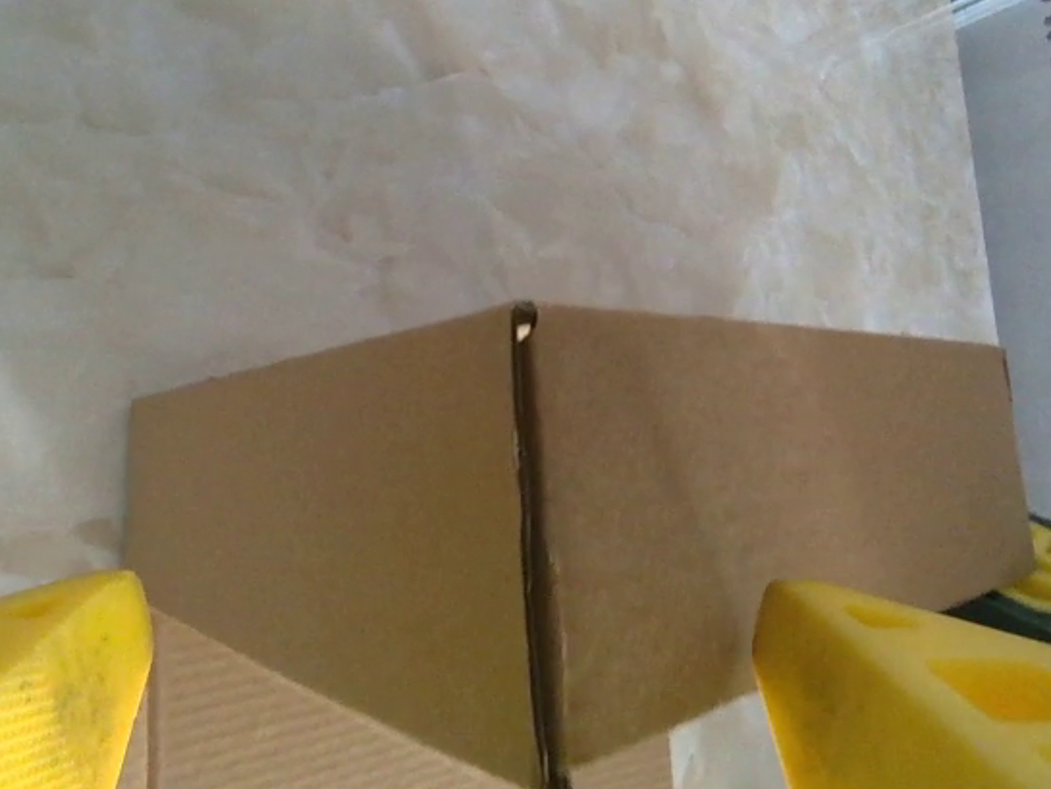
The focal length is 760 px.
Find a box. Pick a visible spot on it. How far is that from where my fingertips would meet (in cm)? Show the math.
Where the fingertips would meet: at (452, 615), depth ≈ 9.4 cm
Box: at (504, 529), depth ≈ 8.4 cm
Forward = object depth - fingertip depth = 8.4 - 9.4 = -1.0 cm
Right of the fingertips ≈ 0.6 cm
Down from the fingertips ≈ -1.3 cm
Straight-line distance = √(forward² + right² + down²) = √((-1.0)² + 0.6² + (-1.3)²) = 1.7 cm
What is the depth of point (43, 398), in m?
0.193
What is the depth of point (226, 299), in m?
0.225
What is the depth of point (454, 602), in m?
0.090
